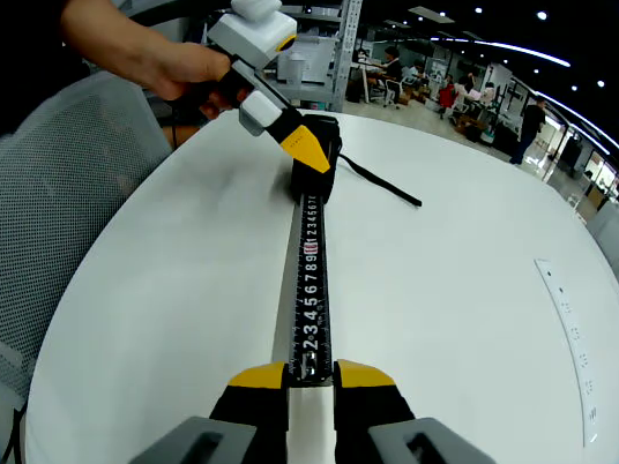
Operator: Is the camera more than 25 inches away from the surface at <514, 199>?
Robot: no
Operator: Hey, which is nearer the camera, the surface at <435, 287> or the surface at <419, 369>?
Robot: the surface at <419, 369>
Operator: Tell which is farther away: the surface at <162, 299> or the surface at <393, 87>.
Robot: the surface at <393, 87>
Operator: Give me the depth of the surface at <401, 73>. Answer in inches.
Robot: 149.7 inches
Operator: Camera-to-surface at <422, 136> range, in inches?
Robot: 21.4 inches
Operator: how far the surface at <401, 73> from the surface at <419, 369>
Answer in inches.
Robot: 203.7 inches
